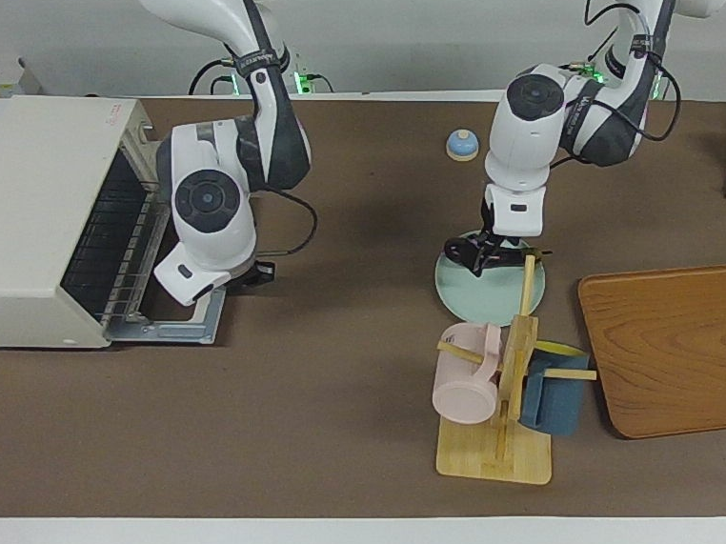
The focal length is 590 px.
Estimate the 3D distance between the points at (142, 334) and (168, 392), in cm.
9.6
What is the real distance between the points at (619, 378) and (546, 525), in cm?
23.8
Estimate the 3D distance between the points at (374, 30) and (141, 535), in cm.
147.5
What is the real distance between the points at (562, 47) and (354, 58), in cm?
68.4
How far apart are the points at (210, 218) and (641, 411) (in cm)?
65.5
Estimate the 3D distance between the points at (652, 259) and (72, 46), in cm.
182.5
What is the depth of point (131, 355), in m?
0.906
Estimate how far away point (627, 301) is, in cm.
96.8
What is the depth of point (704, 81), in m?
2.057
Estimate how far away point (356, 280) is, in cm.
99.1
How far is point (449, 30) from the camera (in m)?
1.851
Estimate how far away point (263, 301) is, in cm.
96.6
